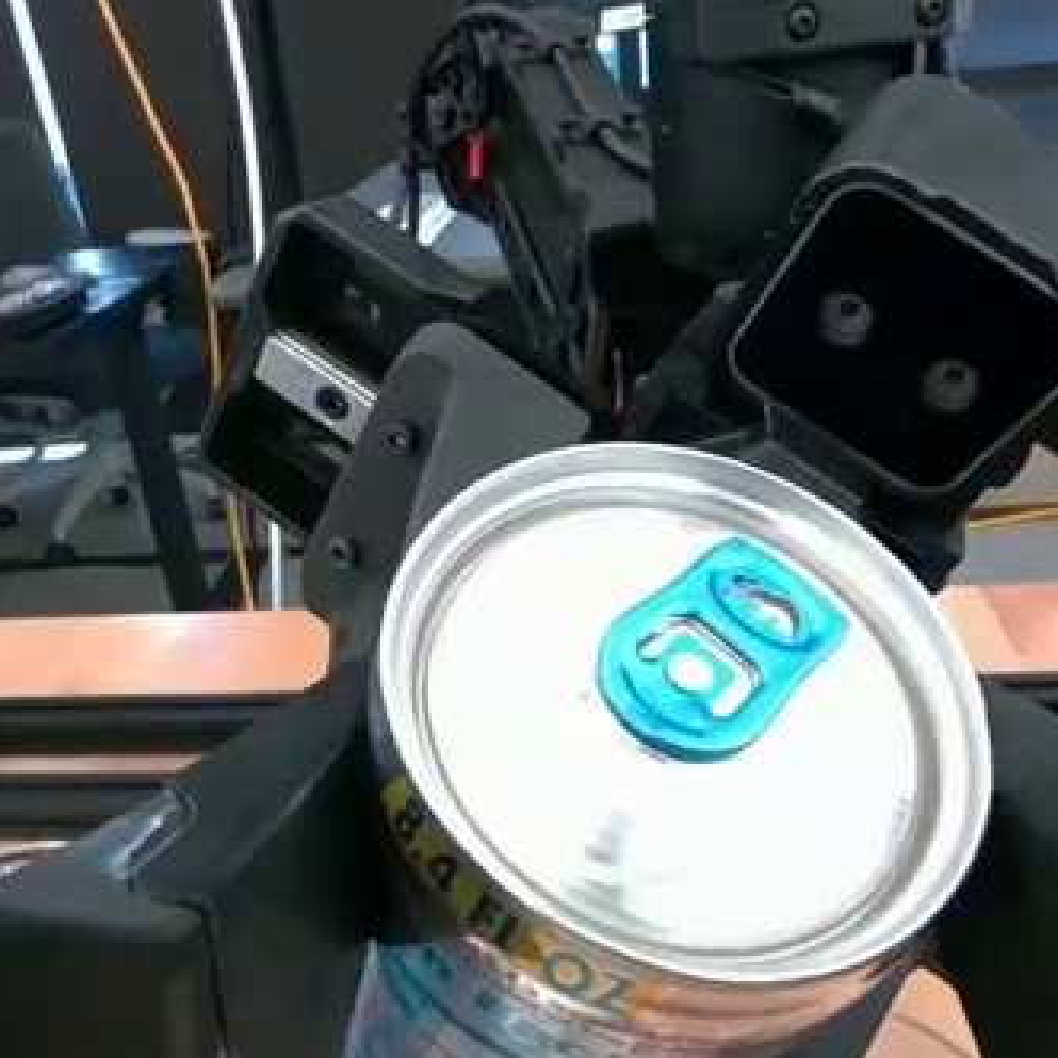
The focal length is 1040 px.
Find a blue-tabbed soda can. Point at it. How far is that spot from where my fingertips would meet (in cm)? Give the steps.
Where the fingertips would meet: pixel (613, 713), depth: about 11.0 cm
Blue-tabbed soda can: pixel (682, 749), depth: about 8.0 cm
Ahead = object depth - fingertip depth = 8.0 - 11.0 = -3.0 cm
Right of the fingertips: about 0.3 cm
Down from the fingertips: about -0.2 cm
Total distance = sqrt(ahead^2 + right^2 + down^2) = sqrt((-3.0)^2 + 0.3^2 + (-0.2)^2) = 3.0 cm
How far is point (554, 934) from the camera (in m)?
0.069
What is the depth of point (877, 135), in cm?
14.9
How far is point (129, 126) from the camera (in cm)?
256.9
